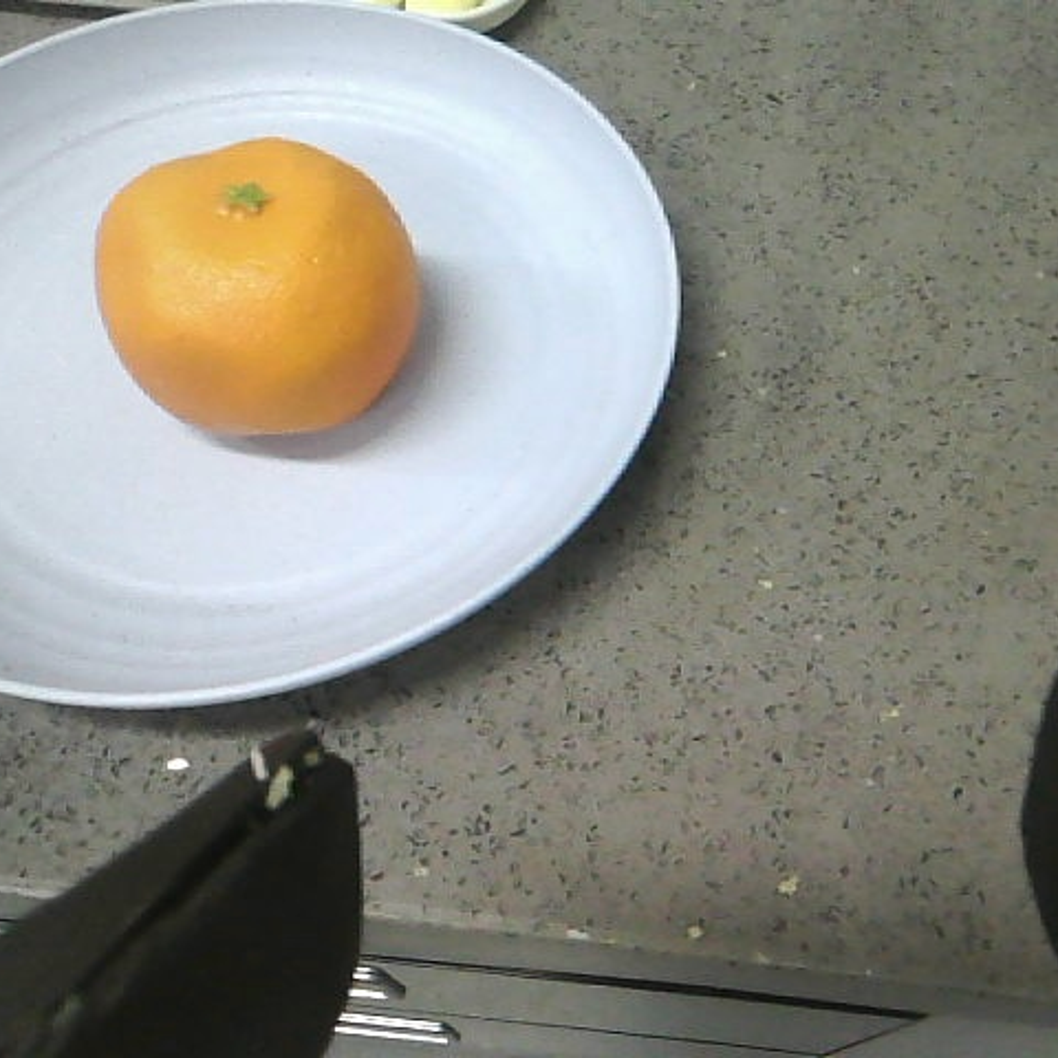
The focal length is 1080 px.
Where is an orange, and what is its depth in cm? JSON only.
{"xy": [256, 263], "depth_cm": 23.7}
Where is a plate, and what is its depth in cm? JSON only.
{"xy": [157, 563], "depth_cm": 26.3}
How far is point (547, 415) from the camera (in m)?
0.287
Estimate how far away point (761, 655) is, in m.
0.261
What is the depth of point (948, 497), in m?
0.286
